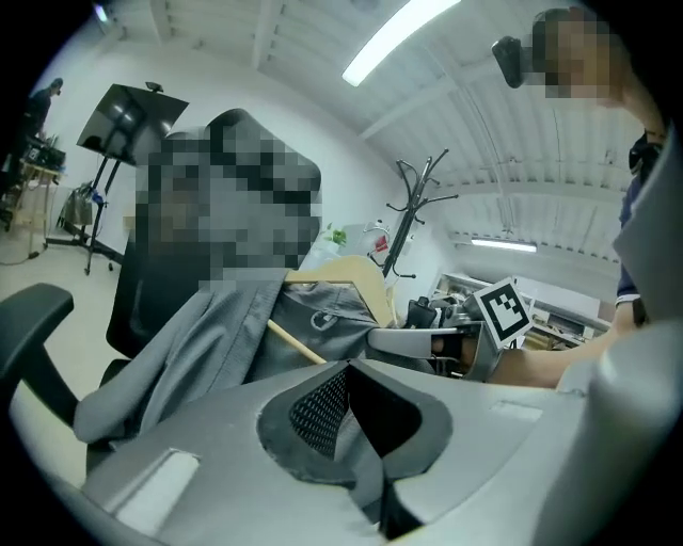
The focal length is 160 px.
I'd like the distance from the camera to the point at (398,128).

approx. 156 cm

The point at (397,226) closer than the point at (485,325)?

nope

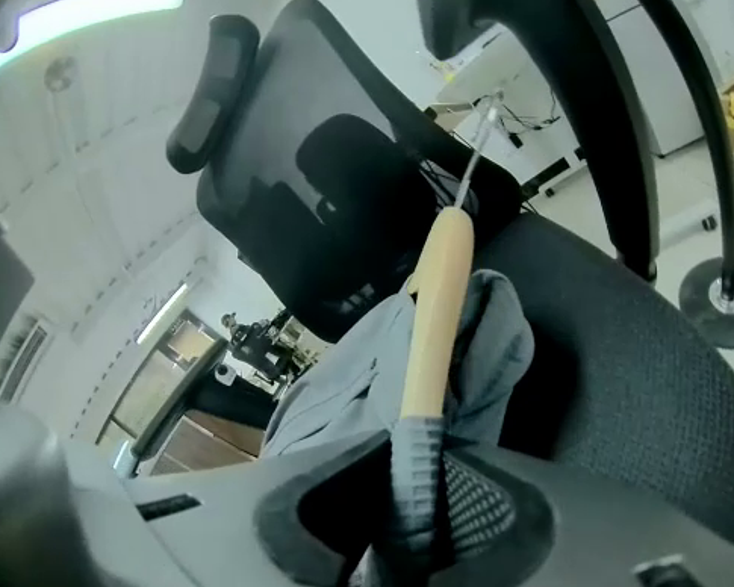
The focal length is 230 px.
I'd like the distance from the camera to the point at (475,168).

approx. 27 cm

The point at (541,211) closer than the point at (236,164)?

nope

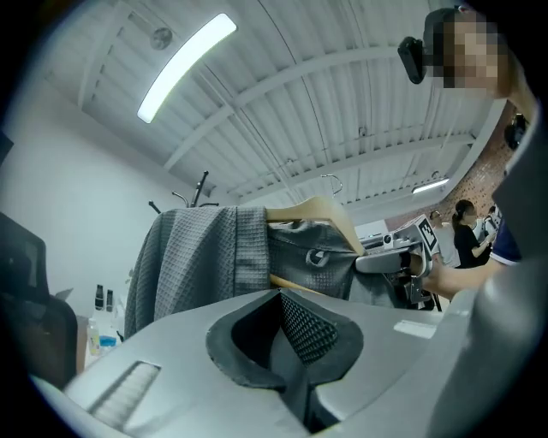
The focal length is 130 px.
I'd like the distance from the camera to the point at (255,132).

approx. 141 cm

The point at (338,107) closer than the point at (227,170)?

yep

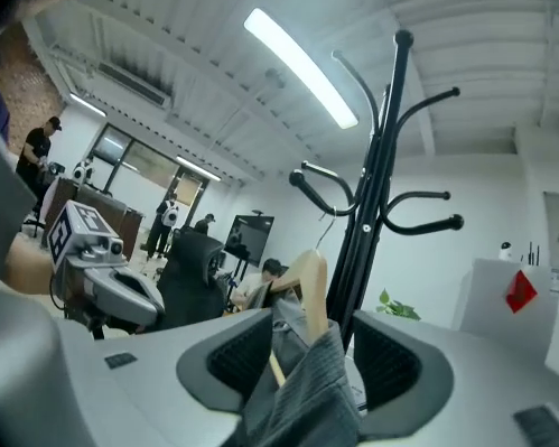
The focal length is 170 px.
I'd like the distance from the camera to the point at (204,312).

approx. 52 cm

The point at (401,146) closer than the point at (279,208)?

yep

